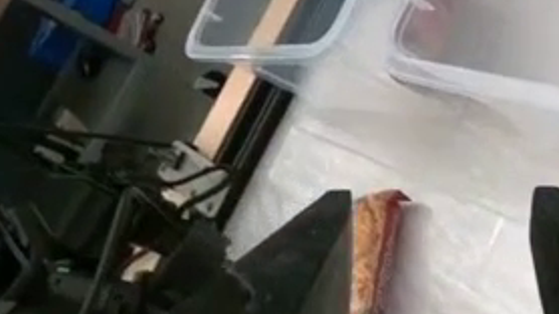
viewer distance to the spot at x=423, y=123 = 54.6 cm
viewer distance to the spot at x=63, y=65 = 359.8 cm
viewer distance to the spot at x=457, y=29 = 52.8 cm
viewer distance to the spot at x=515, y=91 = 27.3 cm
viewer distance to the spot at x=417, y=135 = 54.5 cm
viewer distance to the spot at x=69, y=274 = 50.6 cm
